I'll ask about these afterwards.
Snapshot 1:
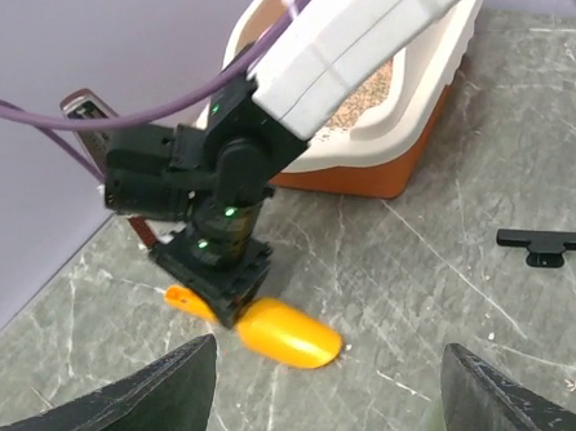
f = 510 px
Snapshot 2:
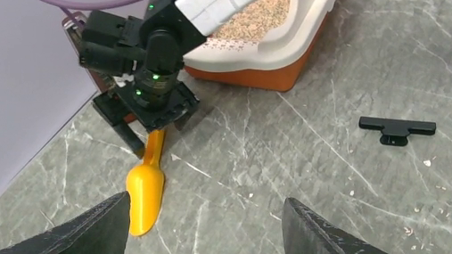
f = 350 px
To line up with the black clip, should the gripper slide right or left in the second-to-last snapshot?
right
